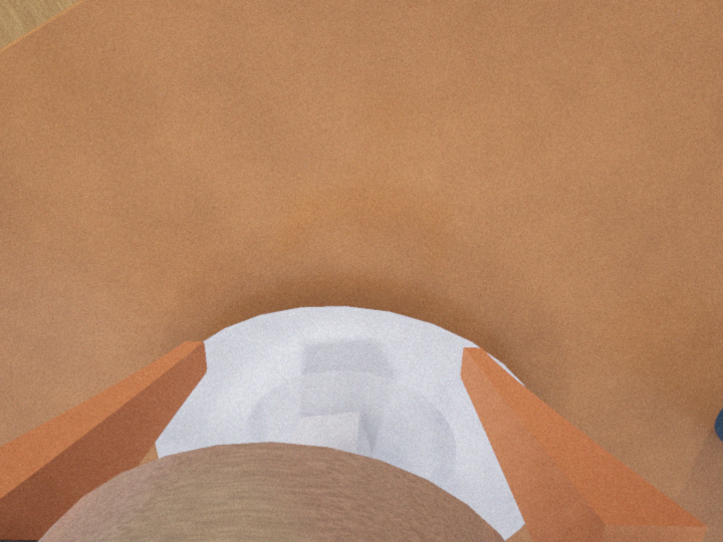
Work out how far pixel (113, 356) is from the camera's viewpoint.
Approximately 214 mm.
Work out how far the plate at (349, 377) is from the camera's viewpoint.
Approximately 202 mm.
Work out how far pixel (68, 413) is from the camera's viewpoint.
Approximately 82 mm.
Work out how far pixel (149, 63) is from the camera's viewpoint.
Approximately 142 mm.
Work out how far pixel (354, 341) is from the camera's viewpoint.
Approximately 179 mm.
